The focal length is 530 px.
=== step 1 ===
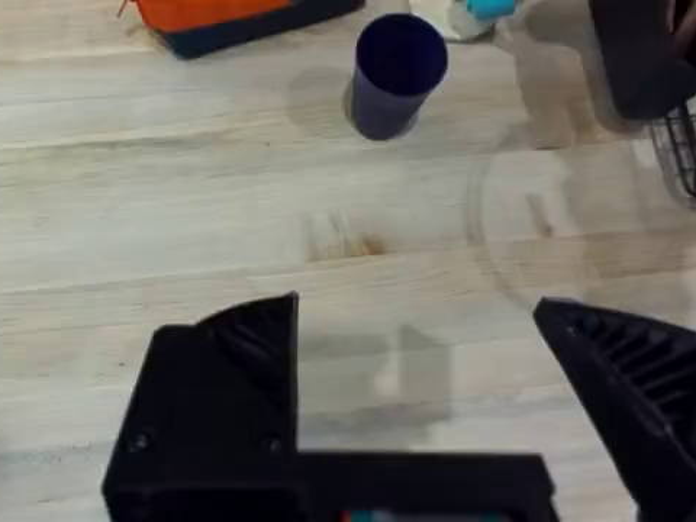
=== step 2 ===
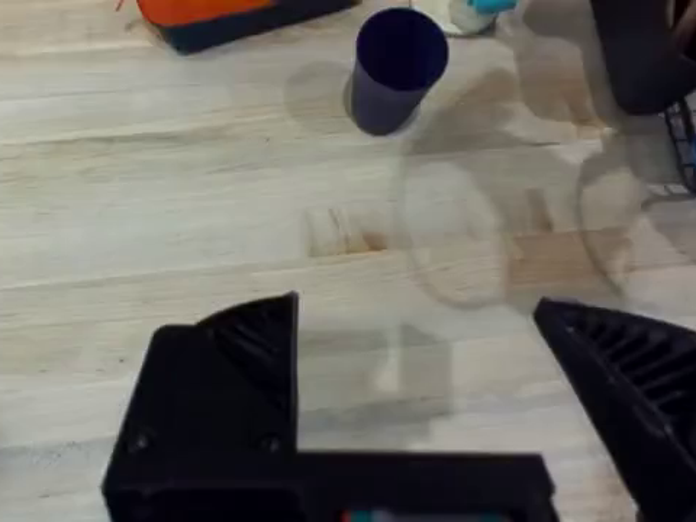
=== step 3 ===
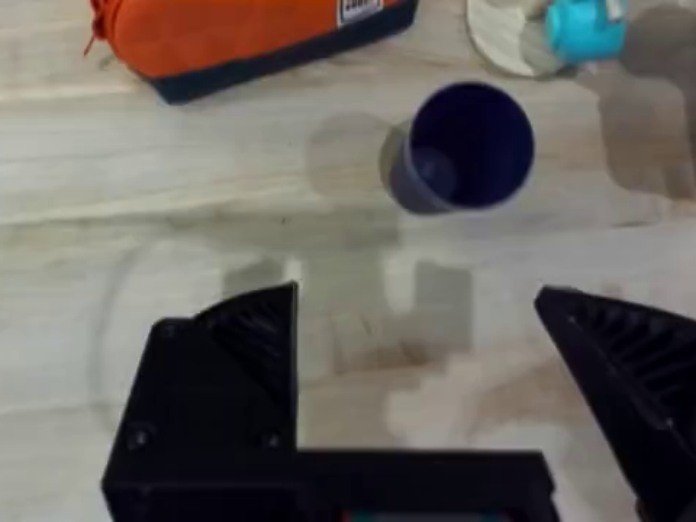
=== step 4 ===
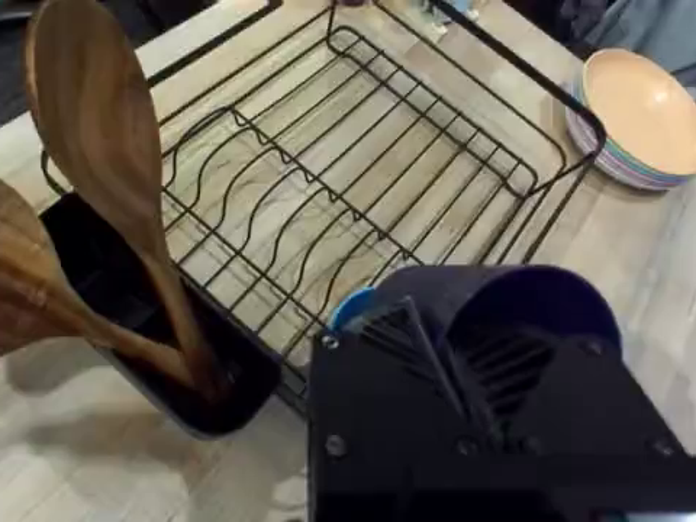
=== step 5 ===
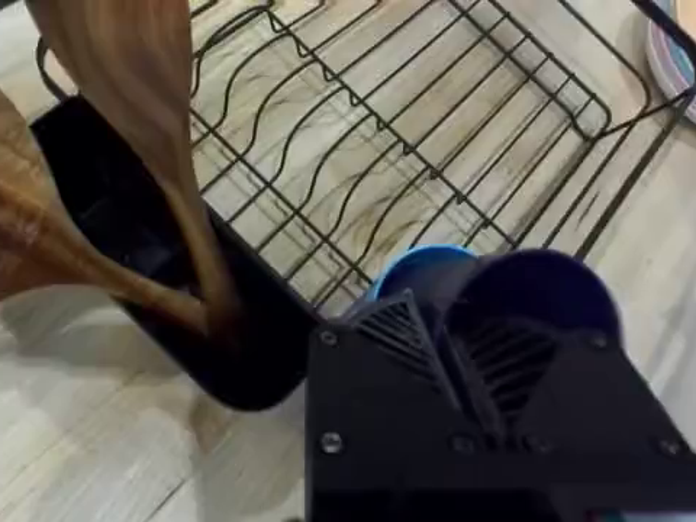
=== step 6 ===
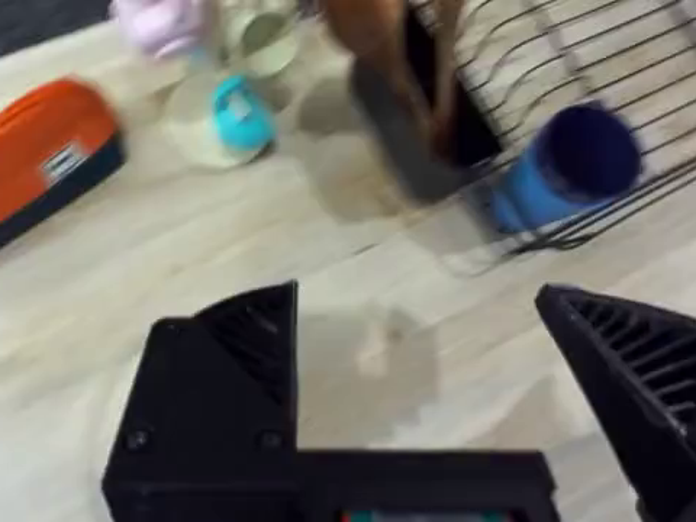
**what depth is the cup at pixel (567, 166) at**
Looks like 47.3cm.

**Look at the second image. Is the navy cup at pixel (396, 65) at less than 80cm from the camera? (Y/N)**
Y

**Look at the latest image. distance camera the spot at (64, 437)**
That's 41.7cm.

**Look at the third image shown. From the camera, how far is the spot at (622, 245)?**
Approximately 44.2cm.

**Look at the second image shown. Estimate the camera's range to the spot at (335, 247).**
Maybe 50.0cm.

